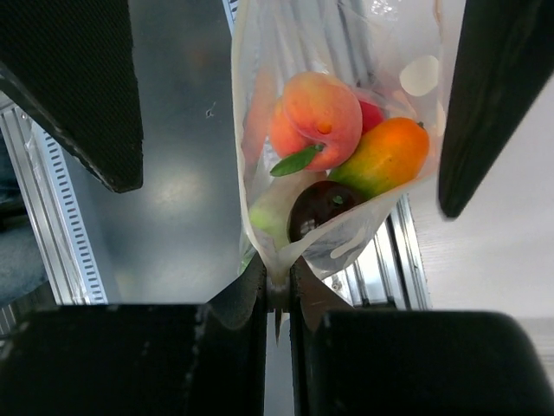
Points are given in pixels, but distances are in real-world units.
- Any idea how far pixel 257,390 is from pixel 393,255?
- 14.3 inches
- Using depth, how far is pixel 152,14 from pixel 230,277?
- 14.5 inches
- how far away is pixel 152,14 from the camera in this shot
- 17.2 inches
